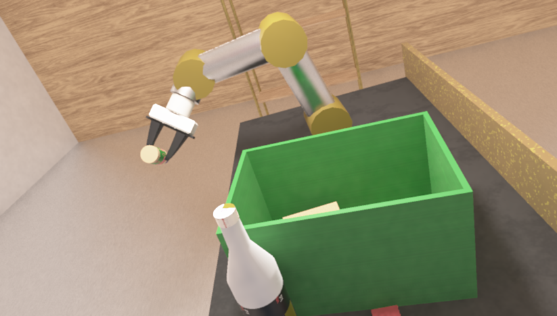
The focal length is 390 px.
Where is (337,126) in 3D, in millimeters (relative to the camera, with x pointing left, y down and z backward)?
(-144, -78, -945)

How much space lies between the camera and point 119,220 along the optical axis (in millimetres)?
2567

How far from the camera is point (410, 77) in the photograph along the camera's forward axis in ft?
4.622

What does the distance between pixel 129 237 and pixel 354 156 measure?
77.11 inches

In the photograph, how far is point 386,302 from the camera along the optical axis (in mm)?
657

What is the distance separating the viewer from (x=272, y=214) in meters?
0.904

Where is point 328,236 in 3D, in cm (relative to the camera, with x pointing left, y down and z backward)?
(-7.6, 11.9, -59.0)

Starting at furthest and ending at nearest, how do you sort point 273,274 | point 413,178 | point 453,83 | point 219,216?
point 453,83 → point 413,178 → point 273,274 → point 219,216

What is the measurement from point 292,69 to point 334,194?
299mm

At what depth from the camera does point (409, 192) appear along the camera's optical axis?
0.838 metres

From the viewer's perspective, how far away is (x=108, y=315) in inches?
72.96

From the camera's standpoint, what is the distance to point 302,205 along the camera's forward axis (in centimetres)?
88.1

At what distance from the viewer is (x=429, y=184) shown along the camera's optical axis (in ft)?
2.700

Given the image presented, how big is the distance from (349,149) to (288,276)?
0.962ft

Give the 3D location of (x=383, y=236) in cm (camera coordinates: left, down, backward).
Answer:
(-15.9, 11.8, -58.1)

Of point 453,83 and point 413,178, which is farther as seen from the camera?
point 453,83

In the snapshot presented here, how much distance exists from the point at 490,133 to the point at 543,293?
37.4cm

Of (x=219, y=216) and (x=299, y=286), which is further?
(x=299, y=286)

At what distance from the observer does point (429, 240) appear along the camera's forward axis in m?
0.578

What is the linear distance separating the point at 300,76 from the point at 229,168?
1915 millimetres

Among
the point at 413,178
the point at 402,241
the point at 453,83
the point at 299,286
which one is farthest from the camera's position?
the point at 453,83

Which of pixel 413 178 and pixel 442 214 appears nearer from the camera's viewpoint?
pixel 442 214

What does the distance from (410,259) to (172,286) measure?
1559 mm
